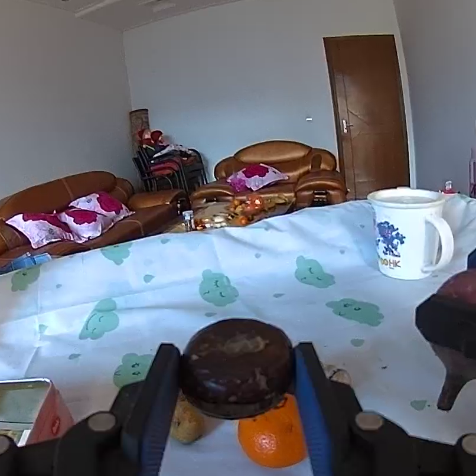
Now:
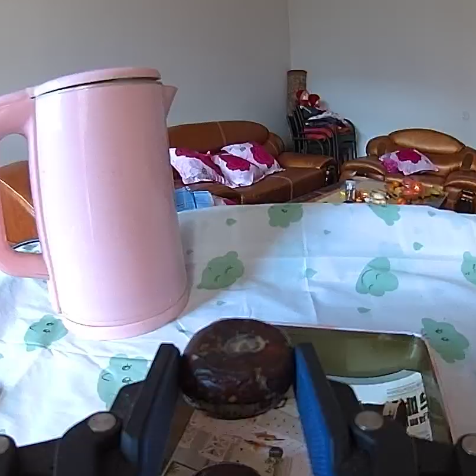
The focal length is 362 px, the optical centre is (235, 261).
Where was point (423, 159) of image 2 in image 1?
[271, 171]
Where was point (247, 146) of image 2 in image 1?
[93, 196]
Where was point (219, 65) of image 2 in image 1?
[59, 120]
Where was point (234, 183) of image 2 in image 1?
[83, 237]
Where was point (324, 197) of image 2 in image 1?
[166, 232]
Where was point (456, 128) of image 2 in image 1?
[301, 133]
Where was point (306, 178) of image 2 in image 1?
[155, 215]
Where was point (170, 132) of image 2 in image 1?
[14, 199]
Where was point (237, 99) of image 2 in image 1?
[80, 151]
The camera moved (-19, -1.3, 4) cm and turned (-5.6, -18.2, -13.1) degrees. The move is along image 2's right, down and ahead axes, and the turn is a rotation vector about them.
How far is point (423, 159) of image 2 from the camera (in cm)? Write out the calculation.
Match in image 1: (271, 171)
Lens distortion: too large to triangulate
Depth ≈ 308.7 cm
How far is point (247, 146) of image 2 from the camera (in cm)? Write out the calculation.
Match in image 1: (93, 196)
Lens distortion: too large to triangulate
Depth ≈ 308.3 cm
